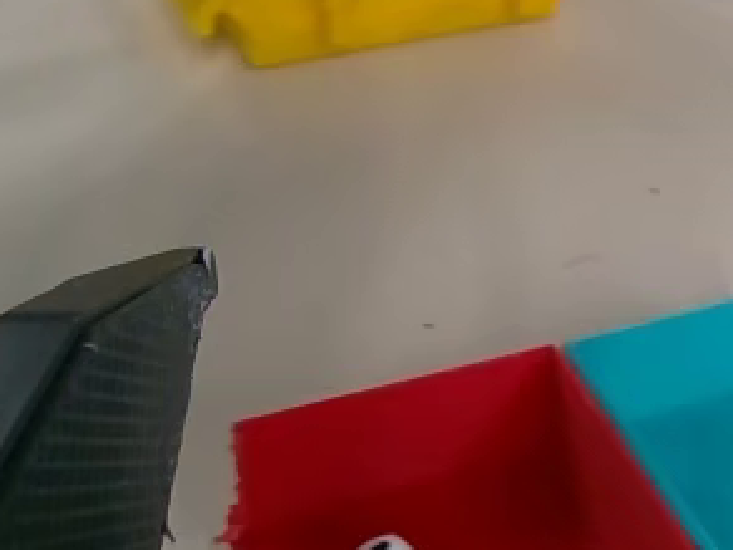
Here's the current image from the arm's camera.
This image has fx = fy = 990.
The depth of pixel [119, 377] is 8 centimeters.
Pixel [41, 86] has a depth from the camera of 39 centimeters.
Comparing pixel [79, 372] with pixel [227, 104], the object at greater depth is pixel [227, 104].
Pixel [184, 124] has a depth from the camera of 37 centimeters.
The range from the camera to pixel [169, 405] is 9 centimeters.
